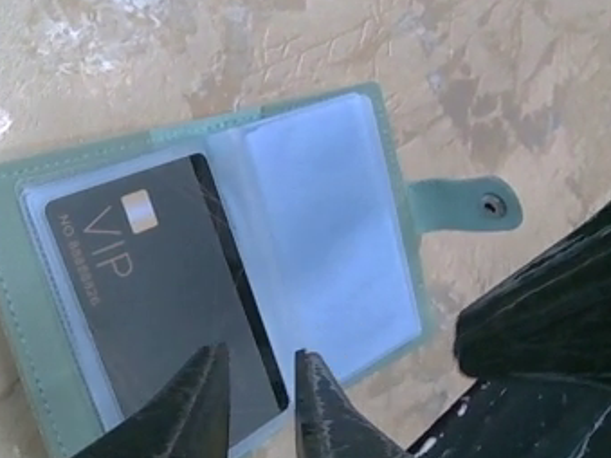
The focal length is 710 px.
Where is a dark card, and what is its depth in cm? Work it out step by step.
Position in the image: (145, 238)
Opposite edges: (95, 338), (248, 284)
Apparent span = √((248 - 95)² + (338 - 284)²) = 162 px
True span ≈ 5.0 cm
Distance from the camera = focal length × true span / apparent span = 710 × 5.0 / 162 = 21.9 cm
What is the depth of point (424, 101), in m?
0.287
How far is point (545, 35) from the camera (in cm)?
34.1
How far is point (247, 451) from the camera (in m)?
0.231
